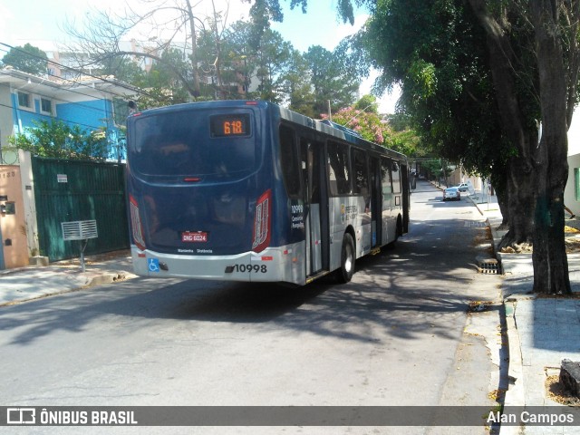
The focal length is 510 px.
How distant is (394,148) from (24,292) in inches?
1761

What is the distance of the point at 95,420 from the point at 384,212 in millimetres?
10718

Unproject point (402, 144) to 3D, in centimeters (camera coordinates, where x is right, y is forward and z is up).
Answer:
(1152, 5212, 745)

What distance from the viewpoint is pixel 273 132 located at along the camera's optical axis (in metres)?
7.27

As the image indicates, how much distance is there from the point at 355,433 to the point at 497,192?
50.2 ft

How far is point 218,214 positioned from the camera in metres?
7.39

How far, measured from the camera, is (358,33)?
1425 cm

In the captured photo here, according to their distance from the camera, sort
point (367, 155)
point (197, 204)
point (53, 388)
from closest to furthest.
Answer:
point (53, 388)
point (197, 204)
point (367, 155)

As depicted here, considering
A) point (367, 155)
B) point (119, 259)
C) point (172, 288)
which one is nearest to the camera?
point (172, 288)

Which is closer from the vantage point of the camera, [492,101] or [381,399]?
[381,399]

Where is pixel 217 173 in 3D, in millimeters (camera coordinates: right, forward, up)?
(-1061, 7422, 639)

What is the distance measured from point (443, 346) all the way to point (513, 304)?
7.12ft

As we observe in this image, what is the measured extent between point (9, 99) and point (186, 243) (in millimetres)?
21873

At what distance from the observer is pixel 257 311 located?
26.6ft

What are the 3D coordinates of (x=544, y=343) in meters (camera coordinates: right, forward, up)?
(2.83, 5.68, -1.41)

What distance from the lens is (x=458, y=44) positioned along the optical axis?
1298 centimetres

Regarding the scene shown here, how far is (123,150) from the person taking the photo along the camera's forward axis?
20734 mm

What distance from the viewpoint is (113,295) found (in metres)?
9.75

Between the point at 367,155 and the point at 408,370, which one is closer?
the point at 408,370

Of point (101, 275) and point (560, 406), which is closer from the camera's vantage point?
point (560, 406)

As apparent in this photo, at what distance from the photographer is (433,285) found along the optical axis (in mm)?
10180

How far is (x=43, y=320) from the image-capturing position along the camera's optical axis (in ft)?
25.5

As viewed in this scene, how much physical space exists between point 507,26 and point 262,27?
7.49 meters
